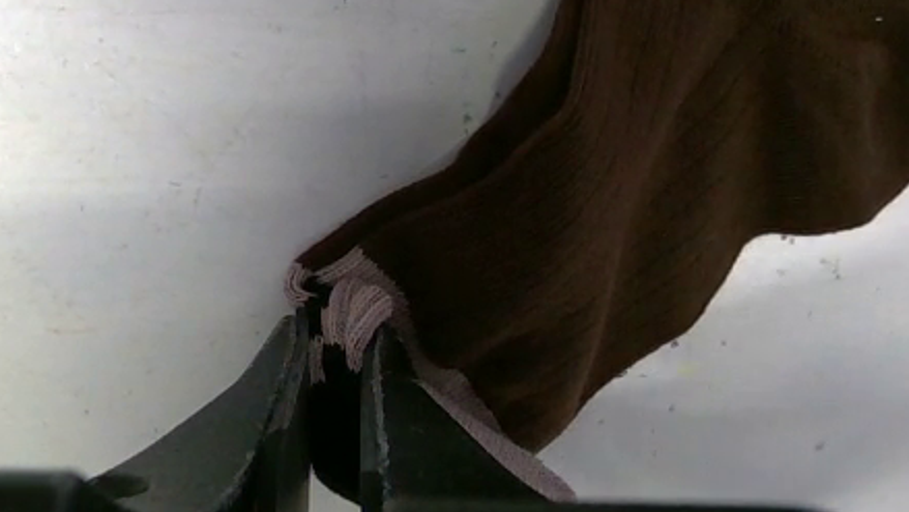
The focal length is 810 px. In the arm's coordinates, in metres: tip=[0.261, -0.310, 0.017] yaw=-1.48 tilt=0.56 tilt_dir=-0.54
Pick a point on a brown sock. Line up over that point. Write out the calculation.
Brown sock: at (767, 48)
Where the gripper would land: (343, 337)
Gap right in the picture ≈ 0.085 m
Gap up in the picture ≈ 0.048 m
Picture right, in the arm's axes = (cos(yaw), sin(yaw)) = (cos(-1.48), sin(-1.48)) = (0.091, -0.996)
Picture up, in the arm's axes = (-sin(yaw), cos(yaw)) = (0.996, 0.091)
Move = gap right × picture right + gap up × picture up = 0.085 × (0.091, -0.996) + 0.048 × (0.996, 0.091) = (0.056, -0.080) m
Goal = tip + move = (0.261, -0.310) + (0.056, -0.080) = (0.317, -0.390) m
Length of the move = √(0.056² + (-0.080)²) = 0.098 m
Lined up already (within 0.02 m)? 0.098 ≥ 0.02, so no
